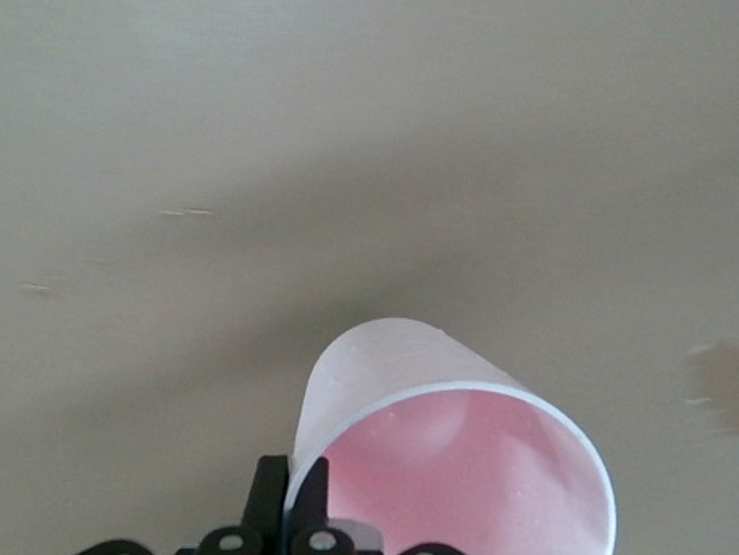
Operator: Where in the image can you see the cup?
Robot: (457, 478)
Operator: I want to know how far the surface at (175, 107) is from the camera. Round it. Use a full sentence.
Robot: The surface at (175, 107) is at a depth of 30 centimeters.
